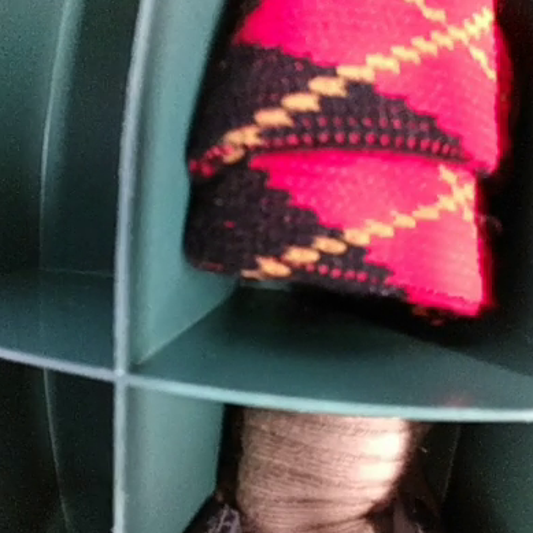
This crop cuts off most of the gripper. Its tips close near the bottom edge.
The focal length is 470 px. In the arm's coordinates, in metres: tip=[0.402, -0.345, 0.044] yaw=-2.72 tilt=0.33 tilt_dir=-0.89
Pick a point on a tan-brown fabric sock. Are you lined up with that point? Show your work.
Tan-brown fabric sock: pixel (318, 476)
Spot straight below the gripper: (316, 522)
Gap right in the image ~ 0.001 m
Gap up in the image ~ 0.020 m
Image right, in the arm's axes = (cos(yaw), sin(yaw)) = (cos(-2.72), sin(-2.72)) = (-0.912, -0.409)
Image up, in the arm's axes = (-sin(yaw), cos(yaw)) = (0.409, -0.912)
Move = gap right * image right + gap up * image up = 0.001 * (-0.912, -0.409) + 0.020 * (0.409, -0.912) = (0.007, -0.019) m
New position = tip + move = (0.402, -0.345) + (0.007, -0.019) = (0.409, -0.364) m
Distance to move = sqrt(0.007**2 + (-0.019)**2) = 0.02025 m
Lined up (within 0.02 m)? 0.02025 >= 0.02, so no
